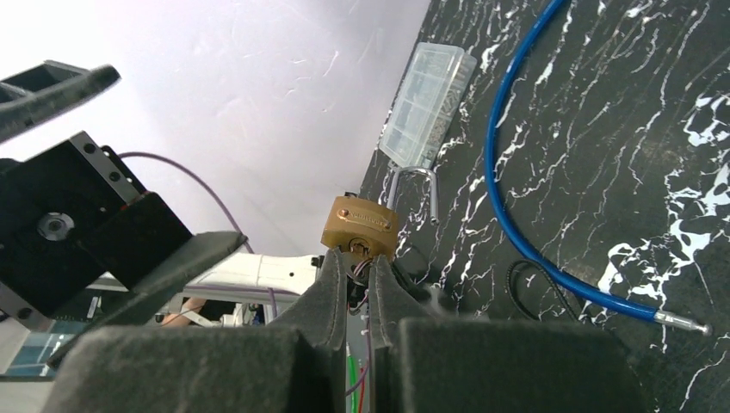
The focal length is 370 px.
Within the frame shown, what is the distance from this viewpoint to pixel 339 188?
90.1cm

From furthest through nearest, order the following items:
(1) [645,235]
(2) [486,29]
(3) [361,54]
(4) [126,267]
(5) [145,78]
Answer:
(3) [361,54] → (5) [145,78] → (2) [486,29] → (1) [645,235] → (4) [126,267]

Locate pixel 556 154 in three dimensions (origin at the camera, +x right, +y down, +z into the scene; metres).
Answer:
(0.210, -0.061, 0.408)

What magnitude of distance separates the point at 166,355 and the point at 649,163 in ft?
1.296

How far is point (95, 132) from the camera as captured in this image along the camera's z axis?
0.693 metres

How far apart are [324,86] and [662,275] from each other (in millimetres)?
663

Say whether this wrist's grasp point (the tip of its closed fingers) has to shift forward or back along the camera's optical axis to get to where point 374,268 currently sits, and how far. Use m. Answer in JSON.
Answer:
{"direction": "back", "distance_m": 0.028}

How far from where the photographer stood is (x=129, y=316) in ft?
0.655

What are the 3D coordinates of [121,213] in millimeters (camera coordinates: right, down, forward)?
(-145, 2, 220)

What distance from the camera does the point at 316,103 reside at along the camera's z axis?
0.794m

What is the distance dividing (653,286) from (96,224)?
15.96 inches

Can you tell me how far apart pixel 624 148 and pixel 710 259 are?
0.388ft

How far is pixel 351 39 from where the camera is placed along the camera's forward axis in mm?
757

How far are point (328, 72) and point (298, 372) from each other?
31.31 inches

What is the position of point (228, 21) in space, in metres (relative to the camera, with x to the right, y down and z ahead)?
(-0.252, -0.346, 0.680)

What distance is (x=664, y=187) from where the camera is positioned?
1.006 ft

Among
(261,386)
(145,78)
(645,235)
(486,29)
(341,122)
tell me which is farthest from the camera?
(341,122)

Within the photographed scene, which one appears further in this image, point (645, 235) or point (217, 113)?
point (217, 113)

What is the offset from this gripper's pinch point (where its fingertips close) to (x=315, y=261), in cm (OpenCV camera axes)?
(-7.5, 6.0, 42.1)

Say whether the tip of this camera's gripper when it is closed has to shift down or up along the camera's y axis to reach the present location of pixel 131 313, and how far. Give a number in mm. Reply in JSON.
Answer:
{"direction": "down", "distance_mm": 37}

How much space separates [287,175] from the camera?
846 millimetres

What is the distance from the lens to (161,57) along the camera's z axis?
67.2 centimetres

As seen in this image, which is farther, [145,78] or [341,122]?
[341,122]

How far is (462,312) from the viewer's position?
0.490m

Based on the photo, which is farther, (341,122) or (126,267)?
(341,122)

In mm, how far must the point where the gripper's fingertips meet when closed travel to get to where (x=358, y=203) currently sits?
23

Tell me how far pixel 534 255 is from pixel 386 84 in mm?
548
